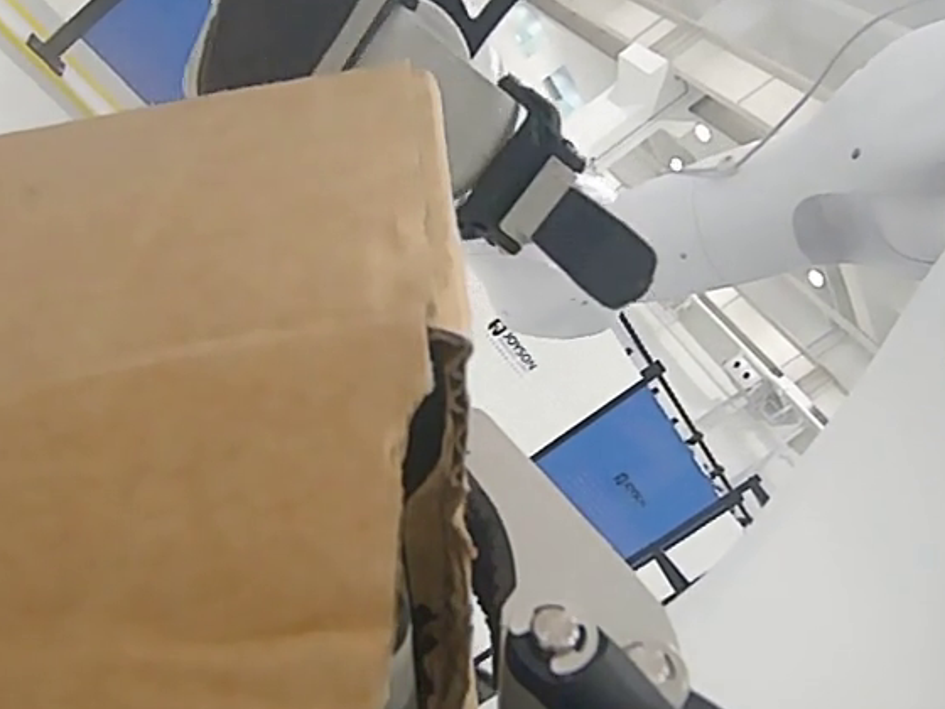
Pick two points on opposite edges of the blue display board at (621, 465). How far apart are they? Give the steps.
True size: about 72.0 cm
Edge pixels: (590, 419), (669, 536)
Size in the image = sqrt((669 - 590)^2 + (536 - 419)^2) = 141 px
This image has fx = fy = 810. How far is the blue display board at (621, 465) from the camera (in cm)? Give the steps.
Depth = focal length * true size / size in the image = 810 * 72.0 / 141 = 413.6 cm
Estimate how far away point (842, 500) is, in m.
0.336
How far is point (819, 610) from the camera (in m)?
0.325
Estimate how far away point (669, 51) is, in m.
6.303
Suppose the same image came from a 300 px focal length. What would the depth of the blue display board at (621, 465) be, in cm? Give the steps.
Depth = focal length * true size / size in the image = 300 * 72.0 / 141 = 153.2 cm
